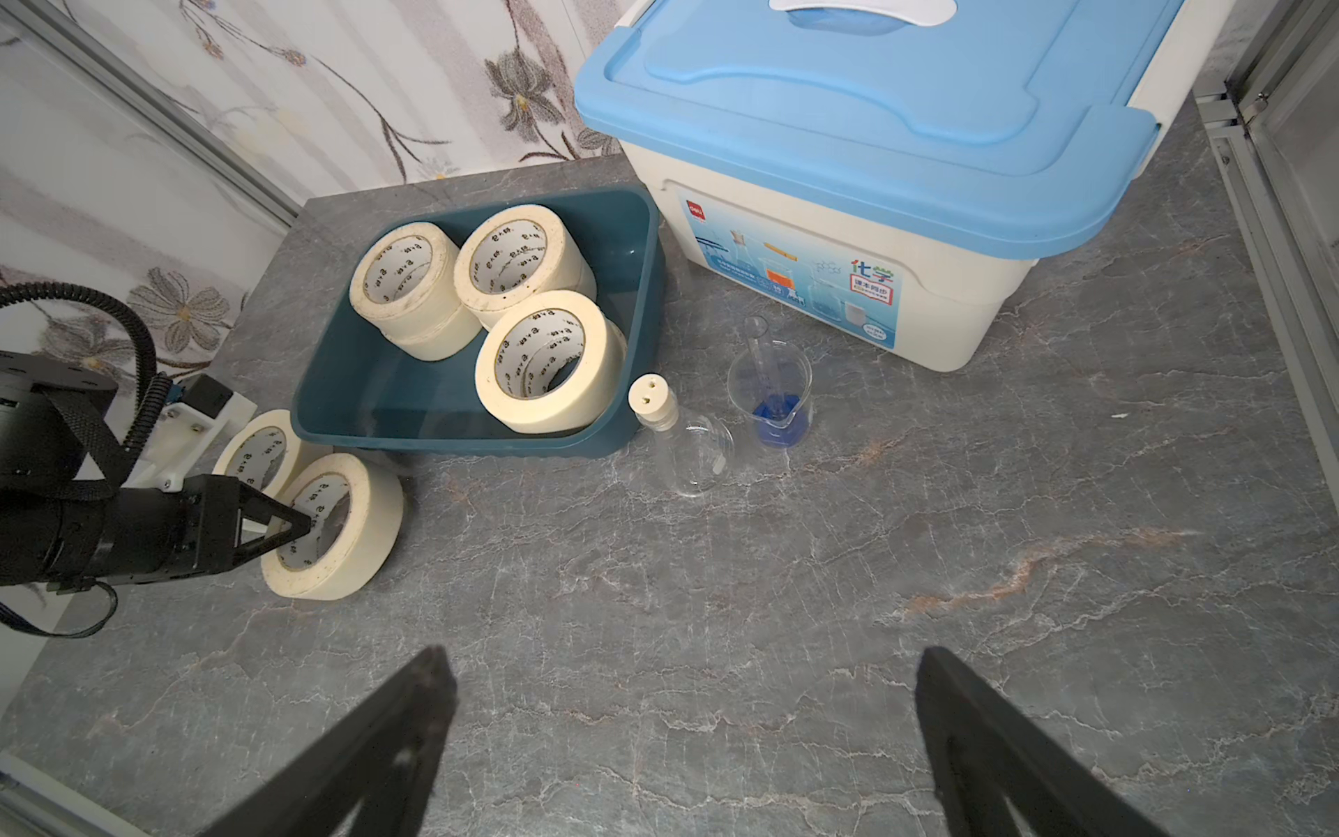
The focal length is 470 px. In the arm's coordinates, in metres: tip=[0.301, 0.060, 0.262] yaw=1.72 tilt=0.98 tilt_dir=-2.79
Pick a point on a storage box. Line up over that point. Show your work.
Storage box: pixel (867, 161)
Where the gripper would land: (794, 675)
Error right in the image ~ 0.073 m
Error up in the image ~ 0.208 m
Image right, in the arm's axes = (cos(yaw), sin(yaw)) = (cos(1.72), sin(1.72)) = (-0.149, 0.989)
Image up, in the arm's axes = (-sin(yaw), cos(yaw)) = (-0.989, -0.149)
Move = error right * image right + error up * image up = 0.073 * (-0.149, 0.989) + 0.208 * (-0.989, -0.149) = (-0.217, 0.041) m
Goal = tip + move = (0.301, 0.060) + (-0.217, 0.041) = (0.084, 0.101) m
Length of the move = sqrt((-0.217)**2 + 0.041**2) = 0.221 m
Lined up before moving (within 0.02 m)? 0.221 >= 0.02, so no
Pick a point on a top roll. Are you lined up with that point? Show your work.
Top roll: pixel (518, 259)
Where the gripper would land: (794, 675)
Error right in the image ~ -0.229 m
Error up in the image ~ 0.340 m
Image right, in the arm's axes = (cos(yaw), sin(yaw)) = (cos(1.72), sin(1.72)) = (-0.149, 0.989)
Image up, in the arm's axes = (-sin(yaw), cos(yaw)) = (-0.989, -0.149)
Move = error right * image right + error up * image up = -0.229 * (-0.149, 0.989) + 0.340 * (-0.989, -0.149) = (-0.302, -0.277) m
Goal = tip + move = (0.301, 0.060) + (-0.302, -0.277) = (-0.001, -0.217) m
Length of the move = sqrt((-0.302)**2 + (-0.277)**2) = 0.410 m
Lined up (within 0.02 m)? 0.410 >= 0.02, so no
